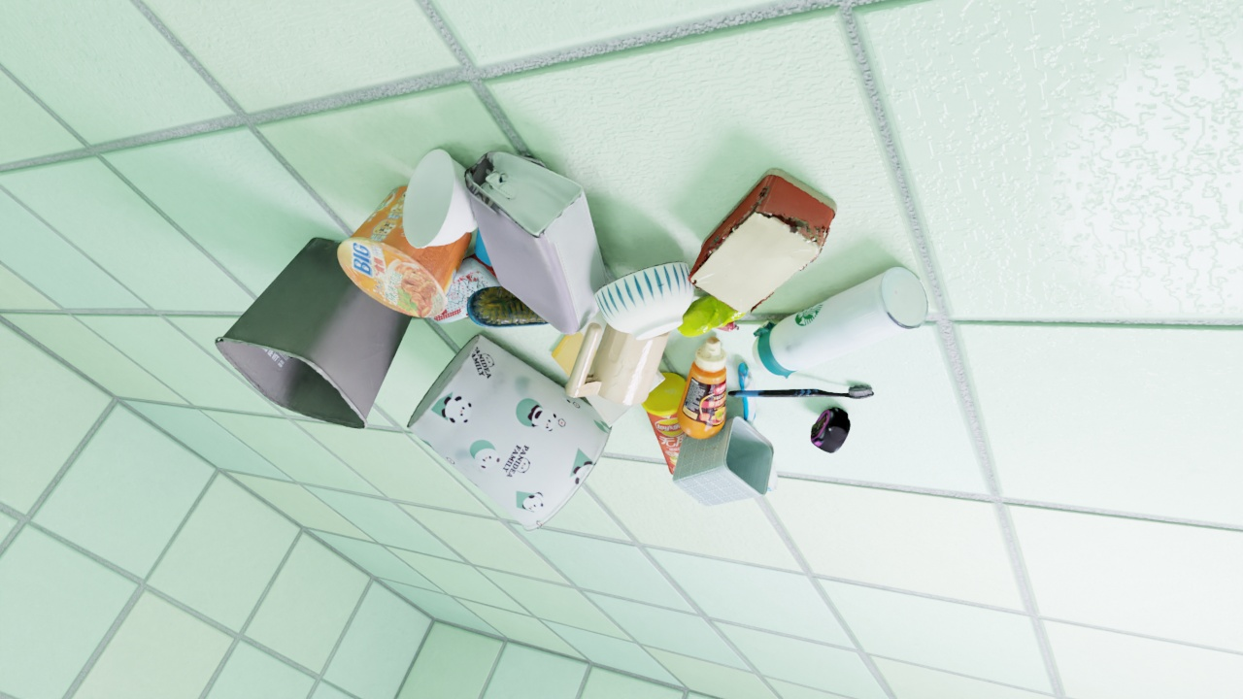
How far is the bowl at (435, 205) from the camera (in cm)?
105.9
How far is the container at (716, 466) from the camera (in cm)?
125.7
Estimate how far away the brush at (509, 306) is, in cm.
117.9
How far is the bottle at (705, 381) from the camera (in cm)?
119.1
